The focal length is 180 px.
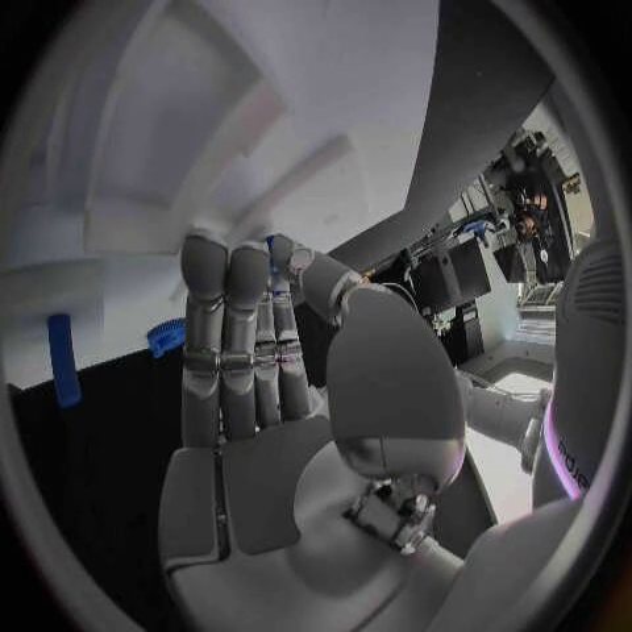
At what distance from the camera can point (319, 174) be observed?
88 millimetres

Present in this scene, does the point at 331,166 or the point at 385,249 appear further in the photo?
the point at 385,249

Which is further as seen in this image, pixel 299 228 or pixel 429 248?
pixel 429 248

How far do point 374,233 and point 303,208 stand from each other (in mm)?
192

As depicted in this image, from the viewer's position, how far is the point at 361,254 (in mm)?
372

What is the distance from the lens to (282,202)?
0.097 meters

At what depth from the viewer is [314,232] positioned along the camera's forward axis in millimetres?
153

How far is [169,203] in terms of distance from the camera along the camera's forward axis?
56 mm

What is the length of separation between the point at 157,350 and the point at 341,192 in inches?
10.59

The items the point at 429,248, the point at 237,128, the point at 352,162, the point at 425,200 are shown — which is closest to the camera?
the point at 237,128

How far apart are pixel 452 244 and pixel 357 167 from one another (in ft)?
3.900

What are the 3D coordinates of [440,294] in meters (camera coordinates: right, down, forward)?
(0.808, -0.103, 0.930)

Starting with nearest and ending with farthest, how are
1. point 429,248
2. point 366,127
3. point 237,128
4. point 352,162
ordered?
point 237,128, point 366,127, point 352,162, point 429,248

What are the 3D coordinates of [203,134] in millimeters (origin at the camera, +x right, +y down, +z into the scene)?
(-36, -49, 42)

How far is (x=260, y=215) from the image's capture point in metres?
0.098

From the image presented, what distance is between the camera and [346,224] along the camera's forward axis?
0.171m

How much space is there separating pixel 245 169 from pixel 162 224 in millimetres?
46

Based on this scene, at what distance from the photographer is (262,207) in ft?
0.304

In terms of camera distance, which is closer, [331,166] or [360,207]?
[331,166]

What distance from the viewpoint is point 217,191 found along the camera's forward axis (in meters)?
0.067

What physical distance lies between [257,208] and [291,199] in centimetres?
2.1

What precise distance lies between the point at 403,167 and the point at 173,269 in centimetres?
18.2

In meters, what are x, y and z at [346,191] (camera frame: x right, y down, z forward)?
(0.026, -0.072, 0.115)
